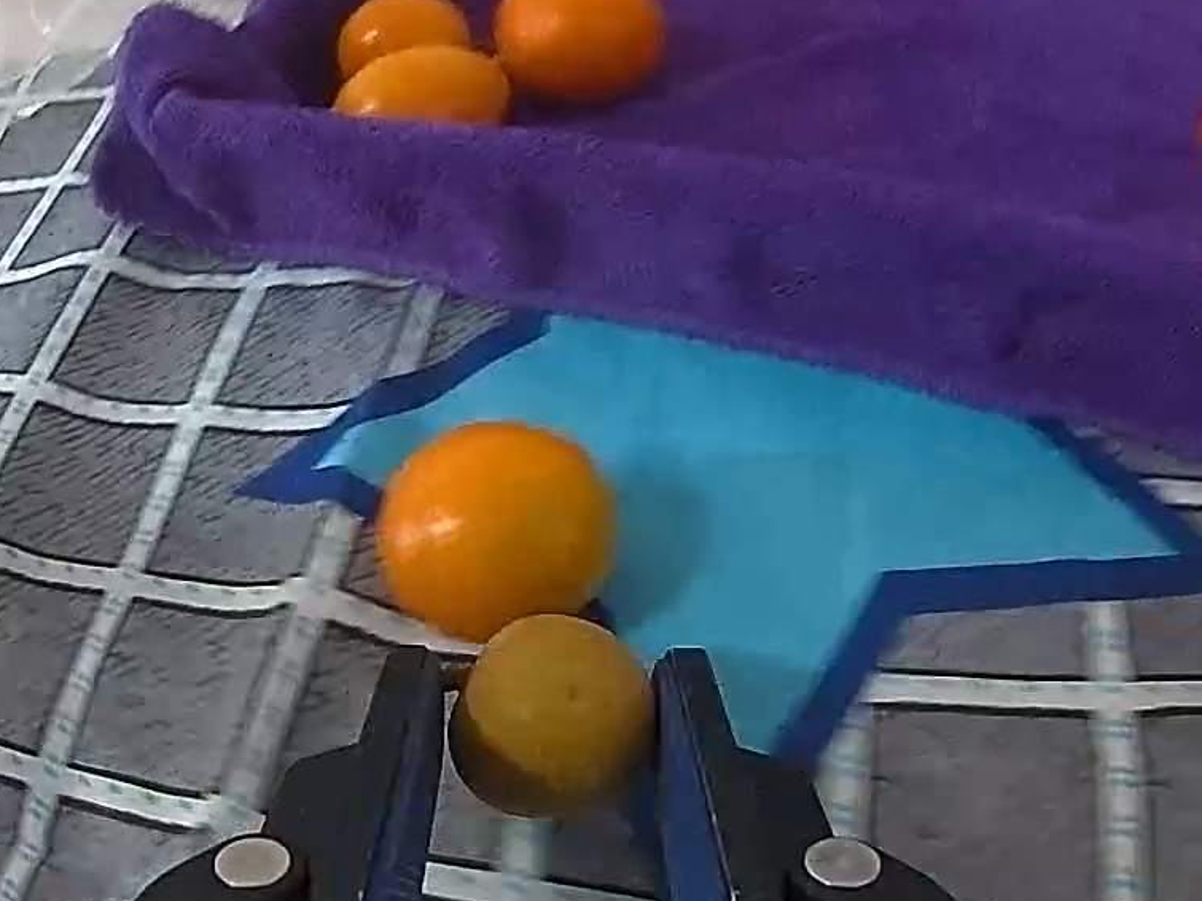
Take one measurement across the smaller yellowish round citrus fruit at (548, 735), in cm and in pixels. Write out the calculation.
True size ≈ 2.5 cm
Edge pixels: (517, 815), (593, 624)
Apparent size = √((593 − 517)² + (815 − 624)²) = 206 px
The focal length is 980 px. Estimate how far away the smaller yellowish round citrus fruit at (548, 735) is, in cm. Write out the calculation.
Distance = focal length × true size ÷ apparent size = 980 × 2.5 ÷ 206 = 11.9 cm
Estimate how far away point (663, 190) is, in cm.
16.2
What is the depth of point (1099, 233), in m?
0.138
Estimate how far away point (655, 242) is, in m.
0.169
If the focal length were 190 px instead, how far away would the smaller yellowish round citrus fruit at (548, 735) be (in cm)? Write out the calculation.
Distance = focal length × true size ÷ apparent size = 190 × 2.5 ÷ 206 = 2.3 cm
